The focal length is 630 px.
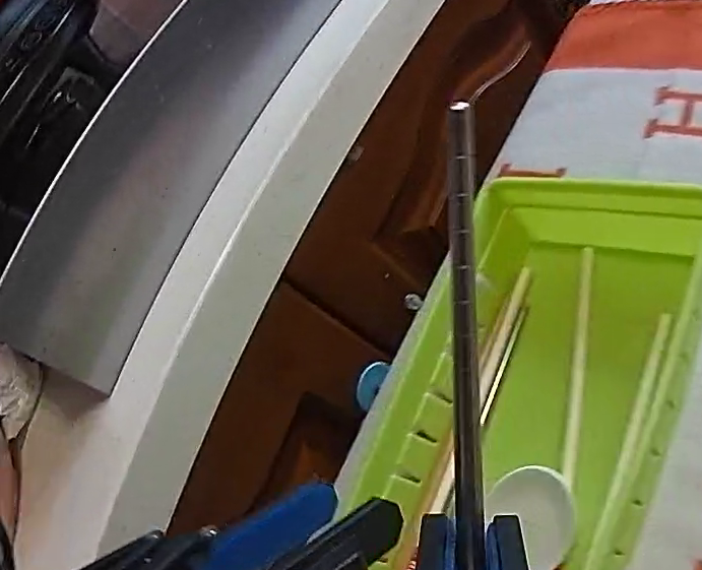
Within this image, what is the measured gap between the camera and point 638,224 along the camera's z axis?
263mm

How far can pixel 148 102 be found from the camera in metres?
0.343

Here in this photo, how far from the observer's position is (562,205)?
0.286m

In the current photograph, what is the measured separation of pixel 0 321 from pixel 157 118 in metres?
0.143

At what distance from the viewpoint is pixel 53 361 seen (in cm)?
31.6

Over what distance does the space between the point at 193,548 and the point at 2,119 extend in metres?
0.345

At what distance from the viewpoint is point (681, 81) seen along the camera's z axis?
0.318 m

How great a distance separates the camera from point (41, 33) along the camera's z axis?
40.0 cm

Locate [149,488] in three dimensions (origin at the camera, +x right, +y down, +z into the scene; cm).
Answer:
(-10.8, 10.1, 30.2)

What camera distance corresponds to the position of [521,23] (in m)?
0.514

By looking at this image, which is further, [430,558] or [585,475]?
[585,475]

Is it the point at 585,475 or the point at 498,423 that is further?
the point at 498,423

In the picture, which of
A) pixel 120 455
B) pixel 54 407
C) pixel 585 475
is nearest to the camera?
pixel 585 475

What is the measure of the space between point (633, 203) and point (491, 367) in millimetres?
104

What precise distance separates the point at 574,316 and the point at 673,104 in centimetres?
14.6

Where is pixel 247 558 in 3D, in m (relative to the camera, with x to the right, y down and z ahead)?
(-0.038, 0.091, 0.196)

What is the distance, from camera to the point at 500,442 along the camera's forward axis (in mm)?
276
